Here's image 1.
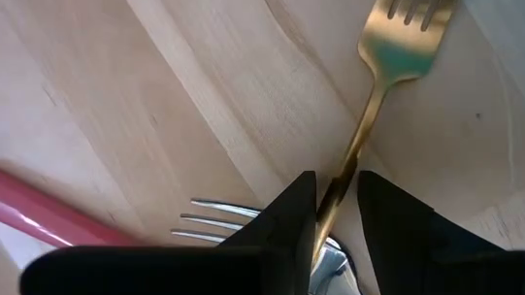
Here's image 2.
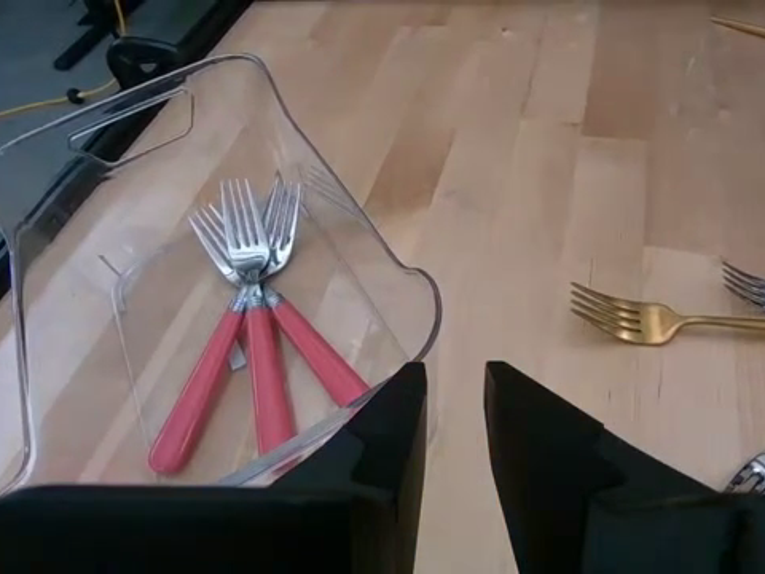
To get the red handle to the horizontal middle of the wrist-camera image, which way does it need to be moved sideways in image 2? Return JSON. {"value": "right"}
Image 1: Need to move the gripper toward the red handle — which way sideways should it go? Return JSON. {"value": "left"}
